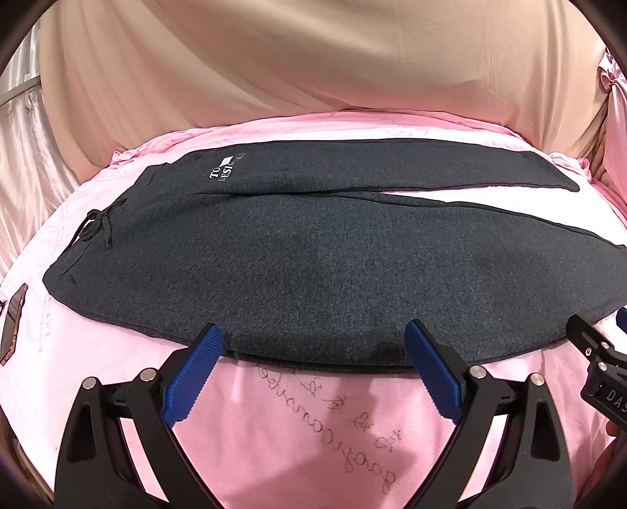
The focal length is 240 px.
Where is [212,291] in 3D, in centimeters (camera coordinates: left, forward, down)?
(6.8, 15.5, 2.5)

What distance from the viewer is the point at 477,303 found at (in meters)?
0.129

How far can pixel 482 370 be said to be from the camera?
6.6 centimetres

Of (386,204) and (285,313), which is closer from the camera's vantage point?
(285,313)

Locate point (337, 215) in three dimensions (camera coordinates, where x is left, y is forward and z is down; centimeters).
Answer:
(-2.0, 19.1, -3.2)

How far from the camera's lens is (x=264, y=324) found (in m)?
0.138

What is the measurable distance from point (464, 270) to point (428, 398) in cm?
9.1

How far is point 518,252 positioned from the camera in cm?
14.6

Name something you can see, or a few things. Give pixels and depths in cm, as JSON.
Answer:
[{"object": "pink sheet", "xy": [298, 423], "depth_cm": 10.4}]

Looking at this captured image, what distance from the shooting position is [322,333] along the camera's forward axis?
0.432ft

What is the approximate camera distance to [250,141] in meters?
0.415

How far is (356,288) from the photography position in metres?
0.148

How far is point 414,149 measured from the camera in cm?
26.5

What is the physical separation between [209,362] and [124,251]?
0.180 meters

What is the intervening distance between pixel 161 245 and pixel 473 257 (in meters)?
0.260

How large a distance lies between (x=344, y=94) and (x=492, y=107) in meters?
0.350

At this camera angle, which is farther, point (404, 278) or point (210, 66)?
point (210, 66)
